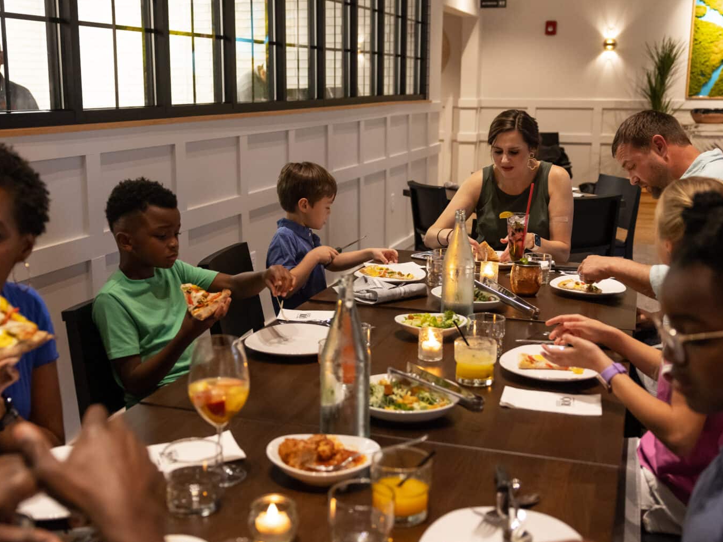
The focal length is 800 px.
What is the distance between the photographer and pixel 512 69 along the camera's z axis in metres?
10.3

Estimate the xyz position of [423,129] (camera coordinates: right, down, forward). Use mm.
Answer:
(629, -1440, 8121)

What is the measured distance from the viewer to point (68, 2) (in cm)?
308

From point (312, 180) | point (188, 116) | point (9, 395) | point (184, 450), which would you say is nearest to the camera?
point (184, 450)

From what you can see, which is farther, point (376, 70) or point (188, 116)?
point (376, 70)

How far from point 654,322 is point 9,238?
126 cm

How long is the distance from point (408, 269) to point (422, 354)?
42.1 inches

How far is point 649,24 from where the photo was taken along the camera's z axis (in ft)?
32.0

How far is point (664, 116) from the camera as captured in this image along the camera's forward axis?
3180 millimetres

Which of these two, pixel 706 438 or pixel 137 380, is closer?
pixel 706 438

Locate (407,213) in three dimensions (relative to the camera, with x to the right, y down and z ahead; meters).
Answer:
(0.44, -0.56, 7.81)

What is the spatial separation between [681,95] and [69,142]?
8.56 metres

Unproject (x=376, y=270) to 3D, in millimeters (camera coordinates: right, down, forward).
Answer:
(56, -3, 2941)

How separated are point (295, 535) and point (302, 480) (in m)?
0.16

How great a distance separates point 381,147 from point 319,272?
3.84m

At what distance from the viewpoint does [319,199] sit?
3213mm

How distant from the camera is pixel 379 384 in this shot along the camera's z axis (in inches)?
66.8

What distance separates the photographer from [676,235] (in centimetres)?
182

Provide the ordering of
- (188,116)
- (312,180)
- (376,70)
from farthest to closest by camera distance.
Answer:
(376,70) > (188,116) > (312,180)

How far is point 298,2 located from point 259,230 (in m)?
1.60

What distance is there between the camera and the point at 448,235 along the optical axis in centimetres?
345

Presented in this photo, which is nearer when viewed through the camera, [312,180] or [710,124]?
[312,180]

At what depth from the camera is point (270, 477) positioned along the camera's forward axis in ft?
4.45
